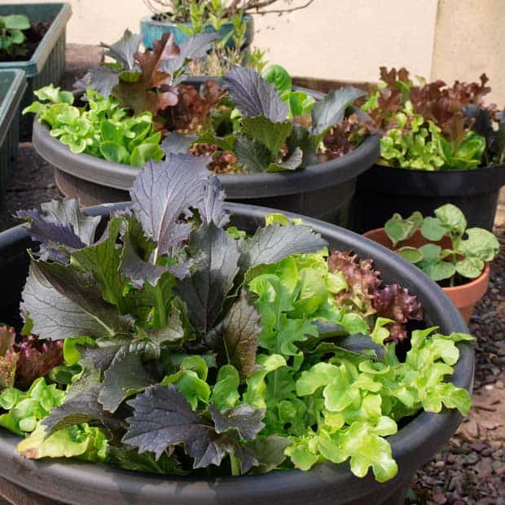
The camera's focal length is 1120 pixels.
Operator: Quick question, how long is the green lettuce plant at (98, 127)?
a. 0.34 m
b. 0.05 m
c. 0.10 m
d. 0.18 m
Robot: d.
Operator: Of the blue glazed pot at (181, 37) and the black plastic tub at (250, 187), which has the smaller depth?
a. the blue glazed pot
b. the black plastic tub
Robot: b.
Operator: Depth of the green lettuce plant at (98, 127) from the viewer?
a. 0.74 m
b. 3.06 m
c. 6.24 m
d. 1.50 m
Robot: d.
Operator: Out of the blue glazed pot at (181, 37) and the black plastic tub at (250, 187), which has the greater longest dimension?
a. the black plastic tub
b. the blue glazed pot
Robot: a.
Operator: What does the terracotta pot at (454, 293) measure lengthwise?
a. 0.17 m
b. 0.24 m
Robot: a.
